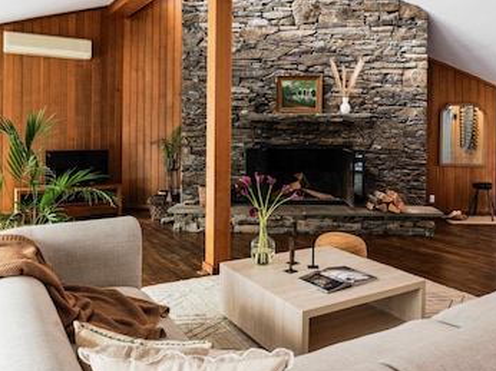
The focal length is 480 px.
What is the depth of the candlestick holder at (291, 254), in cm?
289.5
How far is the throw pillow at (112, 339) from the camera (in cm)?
125.6
